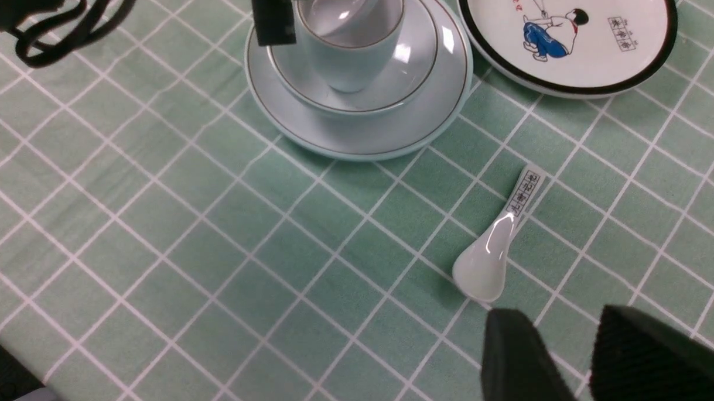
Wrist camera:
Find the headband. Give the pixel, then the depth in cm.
Not visible

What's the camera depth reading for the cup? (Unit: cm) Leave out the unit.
35.3

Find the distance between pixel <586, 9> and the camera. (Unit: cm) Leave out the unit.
47.4

